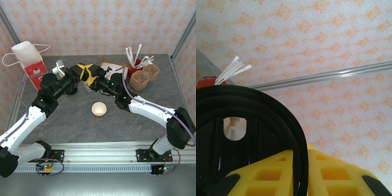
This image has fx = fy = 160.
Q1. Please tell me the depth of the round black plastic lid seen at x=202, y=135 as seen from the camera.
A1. 0.111 m

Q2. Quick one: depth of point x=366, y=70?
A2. 0.831 m

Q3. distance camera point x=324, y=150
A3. 0.733 m

